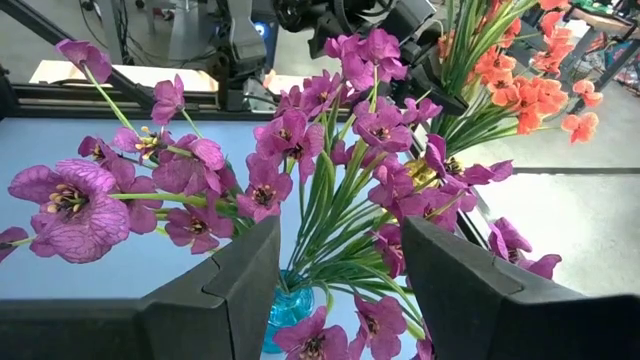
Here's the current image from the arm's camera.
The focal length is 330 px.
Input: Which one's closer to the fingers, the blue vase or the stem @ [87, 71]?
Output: stem
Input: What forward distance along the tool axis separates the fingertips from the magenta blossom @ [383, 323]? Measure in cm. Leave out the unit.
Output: 2.6
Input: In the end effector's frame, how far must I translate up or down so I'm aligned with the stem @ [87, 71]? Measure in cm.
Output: up 4.6
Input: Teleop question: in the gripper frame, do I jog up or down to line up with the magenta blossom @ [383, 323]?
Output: down
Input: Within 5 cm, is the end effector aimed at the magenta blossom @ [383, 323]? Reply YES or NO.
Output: NO
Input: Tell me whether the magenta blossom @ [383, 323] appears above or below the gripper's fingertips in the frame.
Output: below
